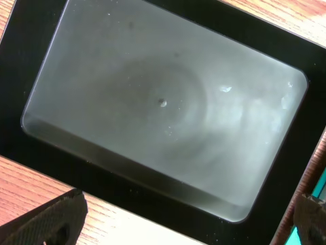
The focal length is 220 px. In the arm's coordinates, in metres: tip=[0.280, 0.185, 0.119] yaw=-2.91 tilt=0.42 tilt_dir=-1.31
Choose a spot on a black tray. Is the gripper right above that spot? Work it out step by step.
Black tray: at (164, 102)
Spot straight below the gripper: (191, 151)
Error right in the image ≈ -0.028 m
Error up in the image ≈ 0.050 m
Image right, in the arm's axes = (cos(yaw), sin(yaw)) = (cos(-2.91), sin(-2.91)) = (-0.973, -0.230)
Image up, in the arm's axes = (-sin(yaw), cos(yaw)) = (0.230, -0.973)
Move = error right * image right + error up * image up = -0.028 * (-0.973, -0.230) + 0.050 * (0.230, -0.973) = (0.039, -0.042) m
New position = tip + move = (0.280, 0.185) + (0.039, -0.042) = (0.319, 0.143) m
Distance to move = sqrt(0.039^2 + (-0.042)^2) = 0.057 m
Lined up (within 0.02 m)? 0.057 >= 0.02, so no
